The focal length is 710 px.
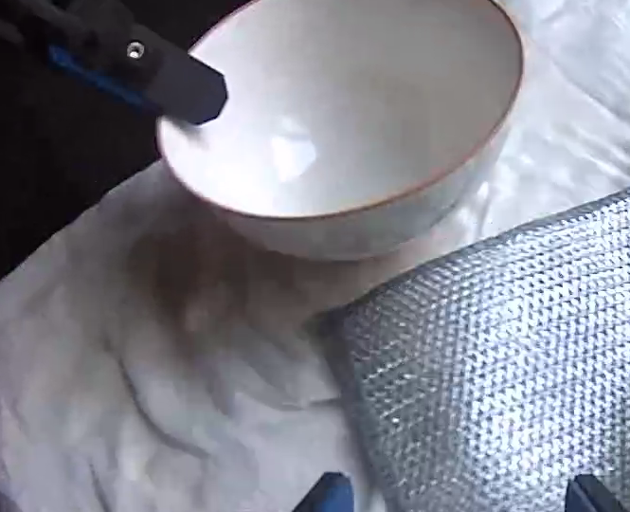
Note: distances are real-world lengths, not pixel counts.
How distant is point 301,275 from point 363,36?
0.280 ft

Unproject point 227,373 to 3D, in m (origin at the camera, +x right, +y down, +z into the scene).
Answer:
(-0.029, 0.037, 0.225)

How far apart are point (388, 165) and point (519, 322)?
6.9 centimetres

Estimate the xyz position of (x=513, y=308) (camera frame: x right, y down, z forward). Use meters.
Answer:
(0.061, 0.016, 0.212)

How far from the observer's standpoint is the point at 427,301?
0.221 metres

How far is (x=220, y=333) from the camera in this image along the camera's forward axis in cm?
23.4

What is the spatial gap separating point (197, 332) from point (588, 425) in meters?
0.130

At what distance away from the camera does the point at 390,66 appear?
0.238m

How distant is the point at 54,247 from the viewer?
274 mm

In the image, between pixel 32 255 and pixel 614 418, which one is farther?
pixel 32 255

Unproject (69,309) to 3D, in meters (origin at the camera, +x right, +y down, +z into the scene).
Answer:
(-0.094, 0.018, 0.255)

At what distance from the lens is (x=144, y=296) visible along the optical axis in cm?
24.9

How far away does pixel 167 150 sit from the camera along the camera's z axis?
0.647ft

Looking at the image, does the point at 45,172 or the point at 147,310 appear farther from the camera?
the point at 45,172

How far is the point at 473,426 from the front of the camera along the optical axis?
0.192m

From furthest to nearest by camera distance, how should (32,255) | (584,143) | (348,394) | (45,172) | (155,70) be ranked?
(45,172)
(32,255)
(584,143)
(348,394)
(155,70)

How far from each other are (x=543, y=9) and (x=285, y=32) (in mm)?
126

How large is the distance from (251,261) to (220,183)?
46mm

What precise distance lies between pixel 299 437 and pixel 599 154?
145 millimetres

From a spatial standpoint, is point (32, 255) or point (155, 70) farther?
point (32, 255)

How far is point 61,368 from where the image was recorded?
24.2 cm

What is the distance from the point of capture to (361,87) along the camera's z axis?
24.2cm

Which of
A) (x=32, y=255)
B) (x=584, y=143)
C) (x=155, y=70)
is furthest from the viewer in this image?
(x=32, y=255)
